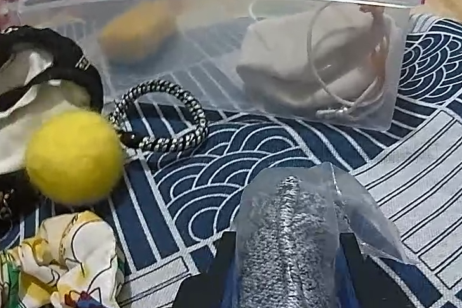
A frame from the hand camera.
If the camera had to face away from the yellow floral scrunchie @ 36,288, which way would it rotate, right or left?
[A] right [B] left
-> [A] right
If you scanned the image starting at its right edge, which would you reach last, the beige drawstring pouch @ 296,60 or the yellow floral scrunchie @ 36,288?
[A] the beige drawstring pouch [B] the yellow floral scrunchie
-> [B] the yellow floral scrunchie
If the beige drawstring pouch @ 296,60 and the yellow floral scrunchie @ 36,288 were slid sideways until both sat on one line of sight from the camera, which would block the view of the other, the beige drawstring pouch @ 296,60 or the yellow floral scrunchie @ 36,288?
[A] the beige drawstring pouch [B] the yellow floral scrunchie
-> [B] the yellow floral scrunchie
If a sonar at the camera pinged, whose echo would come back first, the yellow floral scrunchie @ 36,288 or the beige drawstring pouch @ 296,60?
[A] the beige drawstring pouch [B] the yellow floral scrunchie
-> [B] the yellow floral scrunchie
